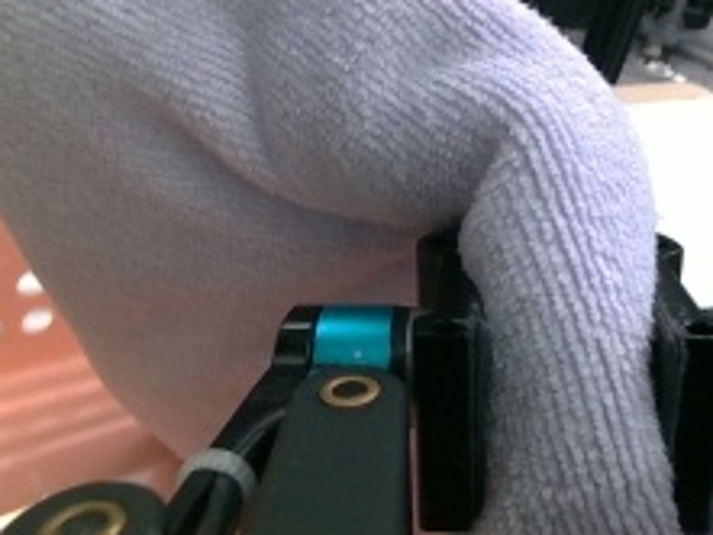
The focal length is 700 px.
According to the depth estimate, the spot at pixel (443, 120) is 83 mm from the camera.
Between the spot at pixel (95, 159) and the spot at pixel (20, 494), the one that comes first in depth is the spot at pixel (95, 159).
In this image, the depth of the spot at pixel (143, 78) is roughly 96 mm.
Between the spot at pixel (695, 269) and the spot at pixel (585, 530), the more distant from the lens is the spot at pixel (695, 269).
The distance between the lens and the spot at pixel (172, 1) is 93 mm.
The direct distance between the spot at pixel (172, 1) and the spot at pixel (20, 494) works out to 182 mm.
